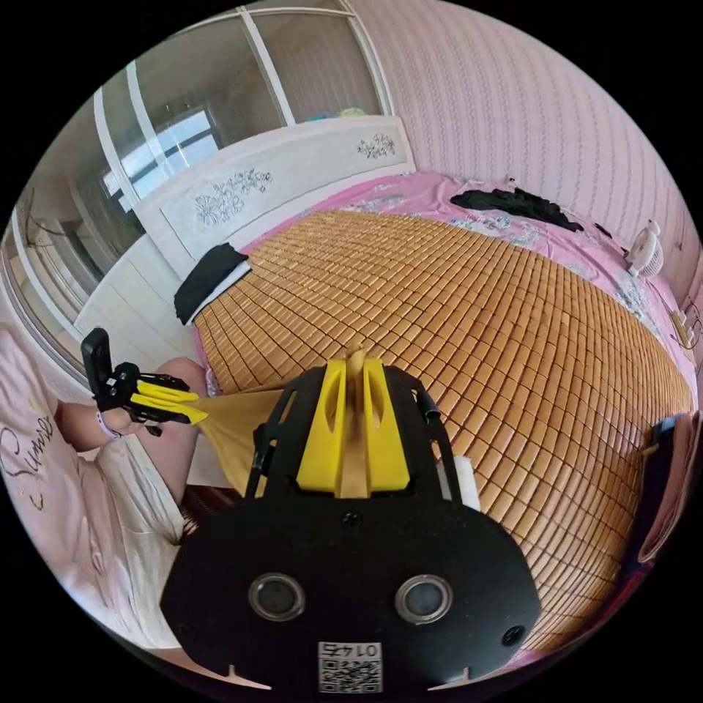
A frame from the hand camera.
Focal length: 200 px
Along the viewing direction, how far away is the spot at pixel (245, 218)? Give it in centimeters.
I'd estimate 89.9 centimeters.
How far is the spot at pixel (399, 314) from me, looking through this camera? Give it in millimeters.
About 420 millimeters from the camera.
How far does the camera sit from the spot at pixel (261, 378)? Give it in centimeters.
40.9 centimeters from the camera.
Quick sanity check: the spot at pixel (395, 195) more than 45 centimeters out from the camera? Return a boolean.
true
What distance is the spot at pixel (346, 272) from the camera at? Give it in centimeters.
I'd estimate 55.9 centimeters.
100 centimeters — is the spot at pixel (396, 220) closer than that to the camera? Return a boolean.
true
